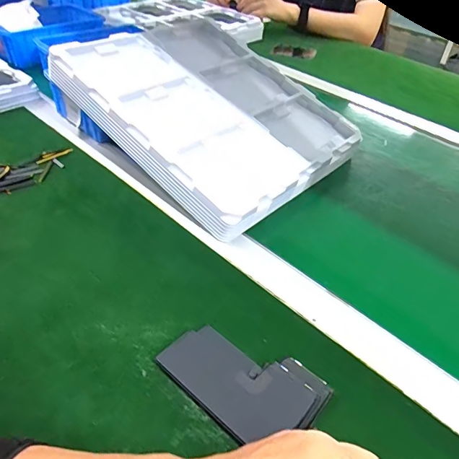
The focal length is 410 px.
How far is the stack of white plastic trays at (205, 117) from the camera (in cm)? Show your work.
Edge pixels: (56, 45), (251, 228)
True span ≈ 34.2 cm
Span in the image = √((251 − 56)² + (228 − 45)²) = 267 px
Depth = focal length × true span ÷ span in the image = 410 × 34.2 ÷ 267 = 52.5 cm
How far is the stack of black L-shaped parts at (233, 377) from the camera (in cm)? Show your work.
Edge pixels: (201, 327), (307, 428)
True span ≈ 11.0 cm
Span in the image = √((307 − 201)² + (428 − 327)²) = 146 px
Depth = focal length × true span ÷ span in the image = 410 × 11.0 ÷ 146 = 30.9 cm
